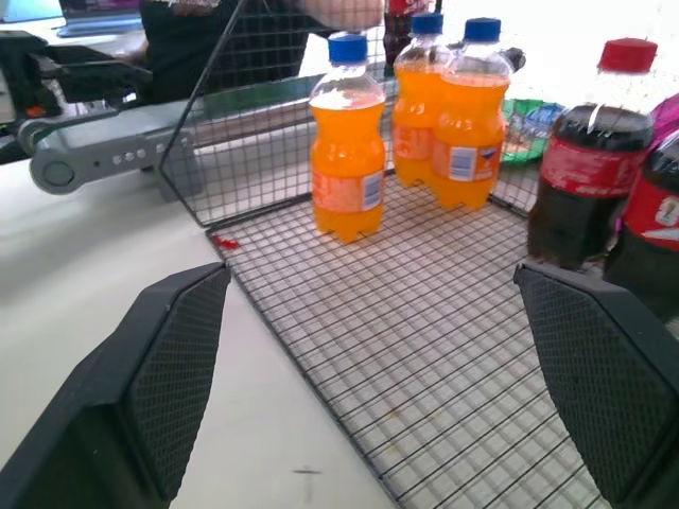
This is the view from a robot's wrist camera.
Query: Report the depth value at the point at (622, 216). Answer in inches. No need to be exact.
Result: 10 in
Query: Work out how far the point at (417, 65) is from the camera's viewpoint. Answer in inches. No need to be exact.
Result: 15 in
Query: What's the camera depth reading for the point at (383, 387)? Answer in inches. No need to be exact.
Result: 10 in
Query: Say which is nearer to the lens: the point at (323, 92) or the point at (153, 157).
Result: the point at (323, 92)
Query: depth of the point at (417, 196)
Answer in inches. No need to be exact.
Result: 17 in
Query: What is the direct line distance between the point at (417, 196) and the point at (417, 65)? Answer in inches. No need to be exact.
Result: 5 in
Query: What is the distance between the point at (622, 216) and the point at (383, 387), measured point to point? Answer in inches. No need to be exact.
Result: 7 in
